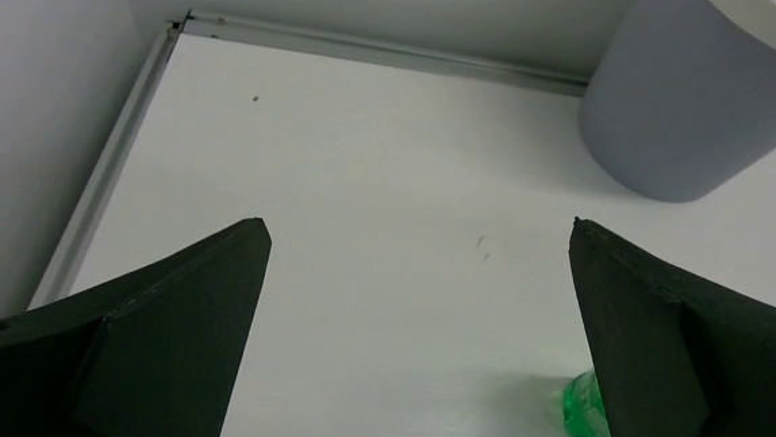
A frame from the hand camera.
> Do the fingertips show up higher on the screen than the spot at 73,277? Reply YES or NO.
YES
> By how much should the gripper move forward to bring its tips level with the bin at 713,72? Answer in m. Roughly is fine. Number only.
0.26
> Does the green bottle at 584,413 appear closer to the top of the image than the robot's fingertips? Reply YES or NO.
NO
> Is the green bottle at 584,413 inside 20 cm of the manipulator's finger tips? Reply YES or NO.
NO
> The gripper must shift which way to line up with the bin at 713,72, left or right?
right
